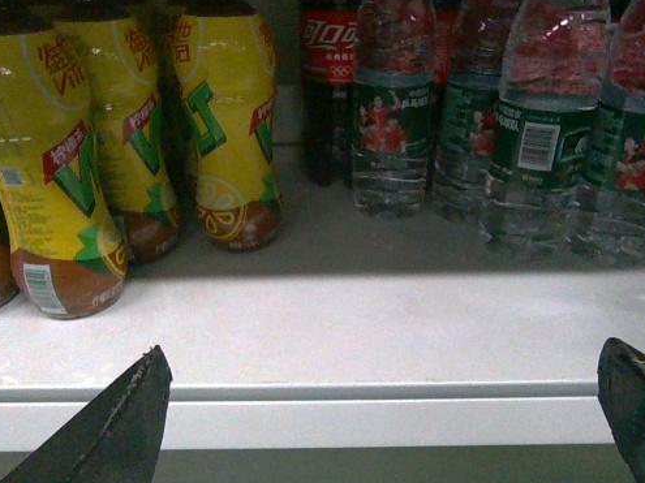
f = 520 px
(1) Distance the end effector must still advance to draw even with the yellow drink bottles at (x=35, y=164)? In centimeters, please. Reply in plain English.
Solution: The yellow drink bottles at (x=35, y=164) are 18.8 cm ahead.
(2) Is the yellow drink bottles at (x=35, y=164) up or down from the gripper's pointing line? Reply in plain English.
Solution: In the tool frame, pointing straight at the yellow drink bottles at (x=35, y=164) requires the gripper to move down.
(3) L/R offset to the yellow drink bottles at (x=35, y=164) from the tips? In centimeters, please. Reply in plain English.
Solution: 16.7 cm to the left, approximately.
